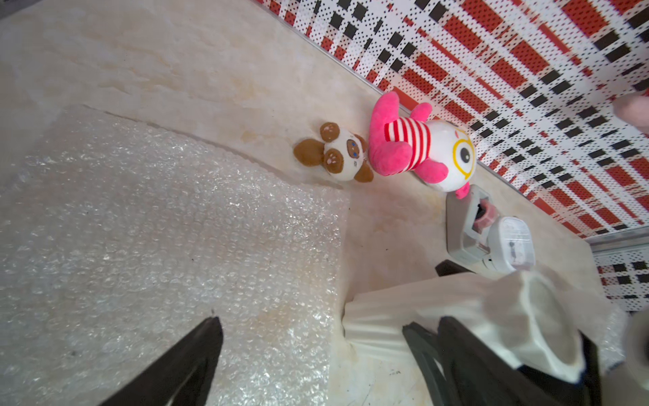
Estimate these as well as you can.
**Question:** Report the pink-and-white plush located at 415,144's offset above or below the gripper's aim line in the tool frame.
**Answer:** up: 0.7 centimeters

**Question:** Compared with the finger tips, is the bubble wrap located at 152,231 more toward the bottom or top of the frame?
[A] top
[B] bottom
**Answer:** [A]

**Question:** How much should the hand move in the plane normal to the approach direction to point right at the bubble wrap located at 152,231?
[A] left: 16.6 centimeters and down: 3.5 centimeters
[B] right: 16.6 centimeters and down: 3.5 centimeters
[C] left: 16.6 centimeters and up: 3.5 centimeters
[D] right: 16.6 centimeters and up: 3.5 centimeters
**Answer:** [A]

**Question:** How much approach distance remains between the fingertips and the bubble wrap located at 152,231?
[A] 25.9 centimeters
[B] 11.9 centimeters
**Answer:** [B]

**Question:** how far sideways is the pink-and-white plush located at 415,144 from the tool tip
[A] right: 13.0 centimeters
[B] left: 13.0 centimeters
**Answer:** [A]

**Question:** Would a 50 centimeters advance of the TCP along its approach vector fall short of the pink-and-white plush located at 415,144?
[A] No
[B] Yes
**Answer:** [A]

